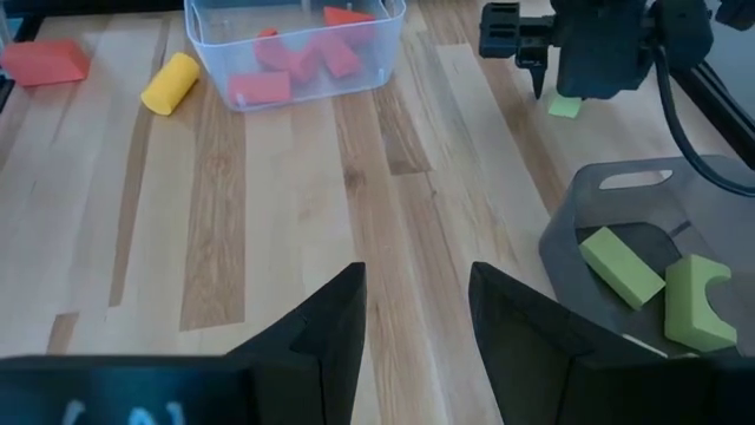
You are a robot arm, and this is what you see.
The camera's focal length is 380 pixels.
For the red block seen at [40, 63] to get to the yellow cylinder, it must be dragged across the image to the right.
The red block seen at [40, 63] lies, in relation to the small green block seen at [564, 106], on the left side of it in the image.
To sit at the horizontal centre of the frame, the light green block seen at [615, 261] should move left.
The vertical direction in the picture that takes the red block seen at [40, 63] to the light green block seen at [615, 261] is down.
